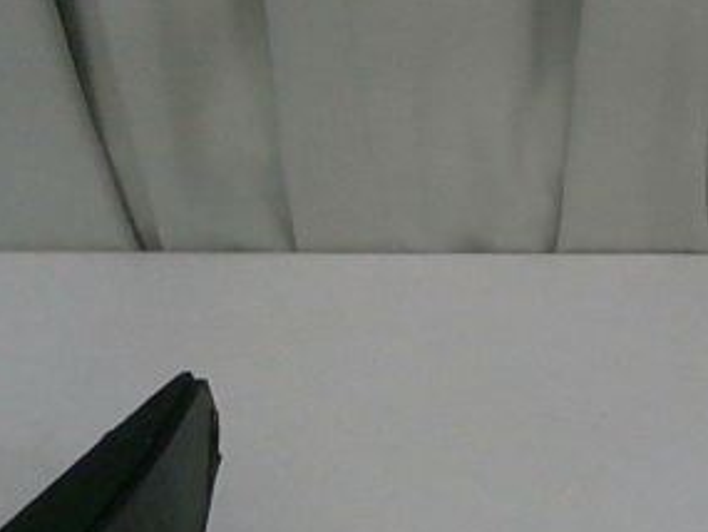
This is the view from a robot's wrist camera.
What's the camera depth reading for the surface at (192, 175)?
about 54.0cm
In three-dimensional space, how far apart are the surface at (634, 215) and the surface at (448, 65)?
about 13.6cm
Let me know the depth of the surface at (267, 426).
about 47.3cm
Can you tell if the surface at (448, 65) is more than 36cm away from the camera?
yes
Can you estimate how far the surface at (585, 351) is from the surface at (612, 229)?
about 7.5cm
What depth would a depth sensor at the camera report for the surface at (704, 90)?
about 45.2cm
